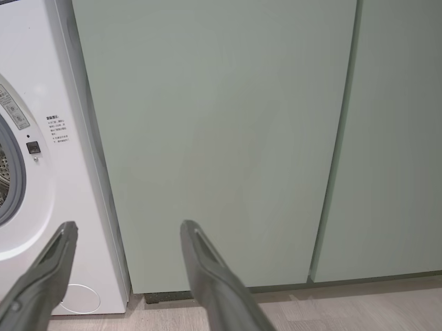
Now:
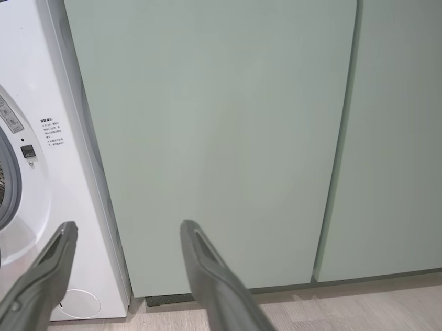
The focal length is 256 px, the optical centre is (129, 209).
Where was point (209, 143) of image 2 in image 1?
[210, 142]
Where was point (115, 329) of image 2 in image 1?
[114, 325]
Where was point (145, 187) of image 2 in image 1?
[147, 185]
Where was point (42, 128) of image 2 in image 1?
[47, 125]
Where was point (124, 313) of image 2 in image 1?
[123, 309]
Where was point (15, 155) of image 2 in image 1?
[20, 151]
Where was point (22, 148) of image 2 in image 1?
[28, 144]
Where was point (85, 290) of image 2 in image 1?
[85, 285]
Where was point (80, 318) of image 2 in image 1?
[79, 313]
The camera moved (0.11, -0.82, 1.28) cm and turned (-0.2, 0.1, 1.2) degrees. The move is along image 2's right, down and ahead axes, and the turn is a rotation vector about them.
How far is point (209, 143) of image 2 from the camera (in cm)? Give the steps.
In image 1: (210, 142)
Lens distortion: small
Without the rotation = (210, 142) rotated by (0.2, -0.1, -1.2) degrees = (208, 139)
Disparity in y = 139 - 143 = -4 px, too small to triangulate
Depth by eye ~ 45.9 cm
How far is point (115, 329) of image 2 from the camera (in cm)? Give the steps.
In image 1: (114, 325)
Lens distortion: small
Without the rotation = (114, 325) rotated by (0.2, -0.1, -1.2) degrees = (116, 324)
Disparity in y = 324 - 329 = -5 px, too small to triangulate
Depth by eye ~ 69.4 cm
